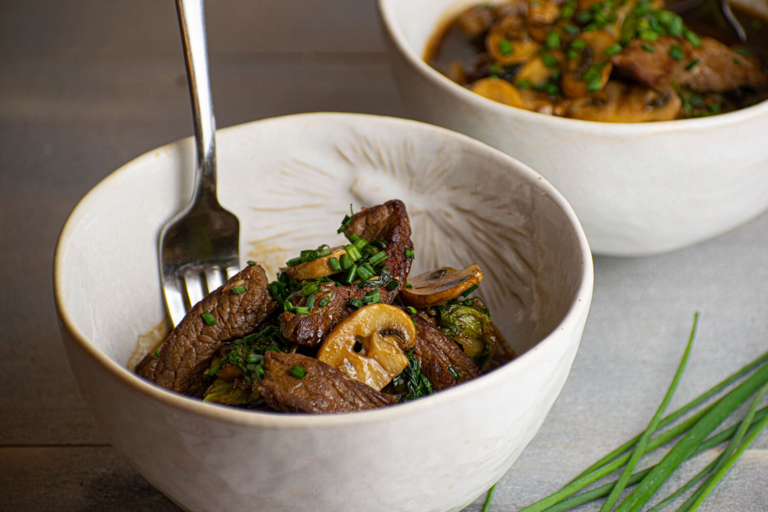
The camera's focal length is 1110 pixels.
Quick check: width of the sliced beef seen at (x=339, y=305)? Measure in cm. 2.5 centimeters
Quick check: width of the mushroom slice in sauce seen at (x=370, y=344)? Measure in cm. 2.7 centimeters
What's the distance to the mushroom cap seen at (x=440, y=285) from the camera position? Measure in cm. 33.9 centimeters
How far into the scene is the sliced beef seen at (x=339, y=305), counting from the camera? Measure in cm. 31.9 centimeters
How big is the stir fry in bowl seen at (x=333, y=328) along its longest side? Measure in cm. 10.3 centimeters
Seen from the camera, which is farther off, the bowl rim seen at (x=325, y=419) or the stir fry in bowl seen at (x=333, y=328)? the stir fry in bowl
